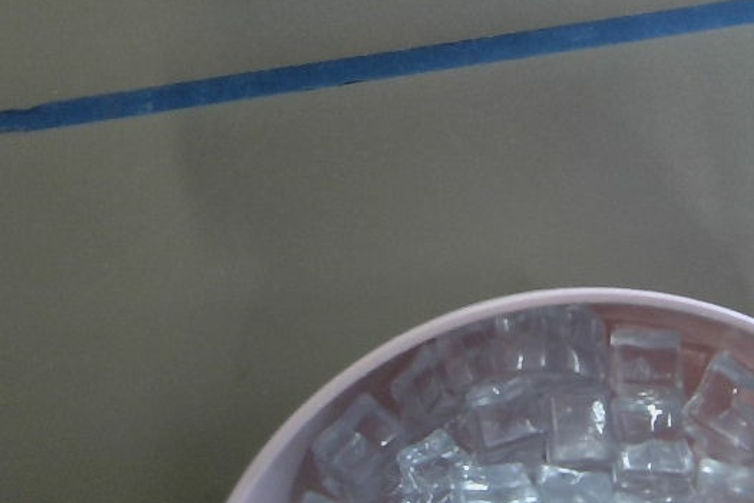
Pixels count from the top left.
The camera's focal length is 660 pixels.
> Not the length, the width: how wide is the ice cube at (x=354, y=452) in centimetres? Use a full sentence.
The width of the ice cube at (x=354, y=452) is 3.1 cm.
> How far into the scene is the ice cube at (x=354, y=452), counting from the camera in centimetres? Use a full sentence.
The estimated depth of the ice cube at (x=354, y=452) from the camera is 21.0 cm.
